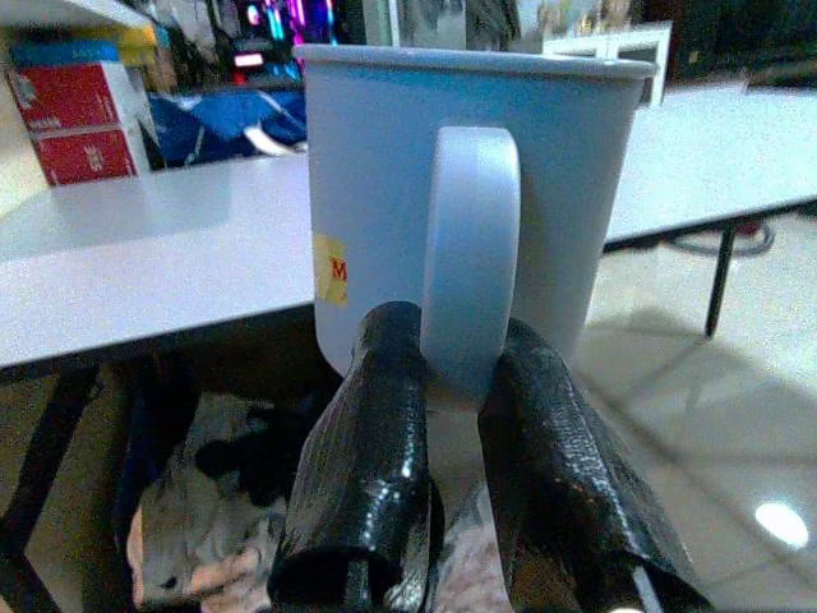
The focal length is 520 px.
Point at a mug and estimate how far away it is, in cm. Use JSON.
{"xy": [466, 166], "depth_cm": 8.1}
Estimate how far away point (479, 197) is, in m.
0.078
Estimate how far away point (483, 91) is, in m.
0.094
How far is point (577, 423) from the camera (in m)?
0.064
